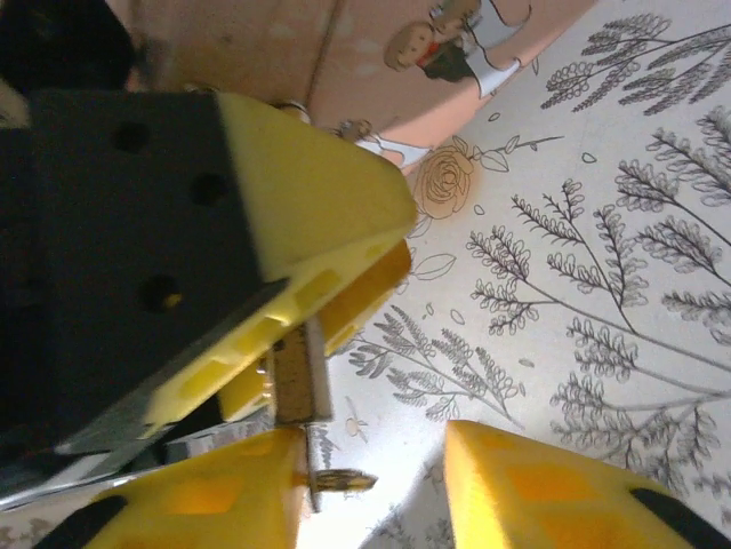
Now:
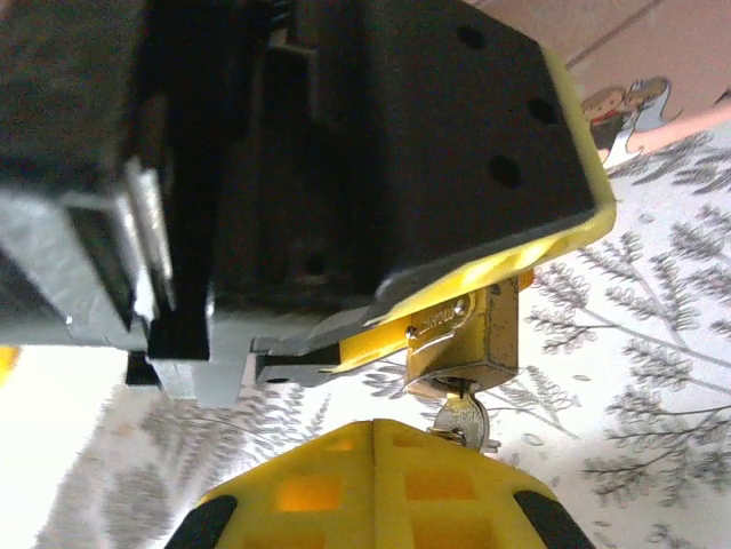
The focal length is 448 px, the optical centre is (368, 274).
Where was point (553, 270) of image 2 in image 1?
[494, 235]
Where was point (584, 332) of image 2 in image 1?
[526, 309]
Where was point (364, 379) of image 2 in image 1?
[349, 358]
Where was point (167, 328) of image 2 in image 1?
moved
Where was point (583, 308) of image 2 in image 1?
[524, 280]
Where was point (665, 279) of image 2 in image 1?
[610, 240]
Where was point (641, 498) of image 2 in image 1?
hidden
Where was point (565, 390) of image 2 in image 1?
[511, 376]
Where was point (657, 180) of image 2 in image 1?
[600, 100]
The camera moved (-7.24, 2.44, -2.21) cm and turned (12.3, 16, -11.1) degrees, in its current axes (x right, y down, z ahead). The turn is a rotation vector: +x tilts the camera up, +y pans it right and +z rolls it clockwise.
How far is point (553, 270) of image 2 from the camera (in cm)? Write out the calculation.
Match in image 1: (494, 235)
Lens distortion: small
With the camera's turn undone = (494, 235) rotated by (-12.3, -16, 11.1) degrees = (362, 344)
Parallax in x = 362 - 553 = -191 px
Pixels from centre = 362 - 368 = -6 px
Depth = (focal length × move right - pixels from centre × move ahead) / parallax = (448 × (-7.24) - (-6) × (-2.21)) / (-191) = (-3243.52 - 13.26) / (-191) = -3256.78 / (-191) = 17.1 cm
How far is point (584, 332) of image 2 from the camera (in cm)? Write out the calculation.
Match in image 1: (526, 309)
Lens distortion: small
With the camera's turn undone = (526, 309) rotated by (-12.3, -16, 11.1) degrees = (380, 422)
Parallax in x = 380 - 584 = -204 px
Pixels from centre = 380 - 368 = 12 px
Depth = (focal length × move right - pixels from centre × move ahead) / parallax = (448 × (-7.24) - 12 × (-2.21)) / (-204) = (-3243.52 - (-26.52)) / (-204) = -3217 / (-204) = 15.8 cm
